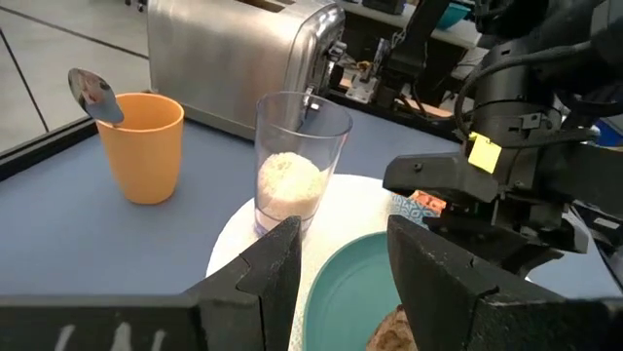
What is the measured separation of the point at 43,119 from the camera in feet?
6.121

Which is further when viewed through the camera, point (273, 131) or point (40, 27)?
point (40, 27)

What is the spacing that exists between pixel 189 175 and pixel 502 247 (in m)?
0.353

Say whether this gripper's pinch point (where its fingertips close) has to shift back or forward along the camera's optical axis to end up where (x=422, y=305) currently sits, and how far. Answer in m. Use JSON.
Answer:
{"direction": "back", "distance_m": 0.031}

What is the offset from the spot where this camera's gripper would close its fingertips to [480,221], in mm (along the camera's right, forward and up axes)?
(91, 82, -7)

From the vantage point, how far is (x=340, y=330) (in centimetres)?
27.0

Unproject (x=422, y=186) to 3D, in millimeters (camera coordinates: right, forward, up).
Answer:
(58, 166, -4)

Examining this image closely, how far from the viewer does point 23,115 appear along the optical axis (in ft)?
6.178

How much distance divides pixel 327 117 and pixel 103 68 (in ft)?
9.951

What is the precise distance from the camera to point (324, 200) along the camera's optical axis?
1.391 feet

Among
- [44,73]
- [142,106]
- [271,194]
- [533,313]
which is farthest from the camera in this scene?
[44,73]

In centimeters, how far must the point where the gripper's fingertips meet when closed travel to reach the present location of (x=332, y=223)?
28.6

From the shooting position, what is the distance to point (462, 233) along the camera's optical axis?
0.200 meters

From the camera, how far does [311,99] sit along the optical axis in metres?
0.307

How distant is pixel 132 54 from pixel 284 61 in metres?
3.228

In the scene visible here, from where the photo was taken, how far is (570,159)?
179mm

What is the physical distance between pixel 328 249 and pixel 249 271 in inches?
11.76

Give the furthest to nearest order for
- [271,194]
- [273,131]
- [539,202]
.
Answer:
[271,194] > [273,131] > [539,202]

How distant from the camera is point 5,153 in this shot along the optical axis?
13.54 inches

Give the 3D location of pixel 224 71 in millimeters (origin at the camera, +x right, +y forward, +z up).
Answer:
(-124, 434, 147)

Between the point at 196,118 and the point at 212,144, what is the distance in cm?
5.9

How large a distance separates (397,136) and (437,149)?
0.273 ft

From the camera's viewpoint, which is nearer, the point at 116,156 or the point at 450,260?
the point at 450,260

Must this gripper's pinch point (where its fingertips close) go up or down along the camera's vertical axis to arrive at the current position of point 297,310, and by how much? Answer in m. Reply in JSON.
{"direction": "down", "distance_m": 0.103}

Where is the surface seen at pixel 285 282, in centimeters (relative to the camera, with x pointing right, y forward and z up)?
(-0.7, 7.7, -2.5)

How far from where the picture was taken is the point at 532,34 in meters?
0.184

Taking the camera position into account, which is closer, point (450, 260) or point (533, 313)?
point (533, 313)
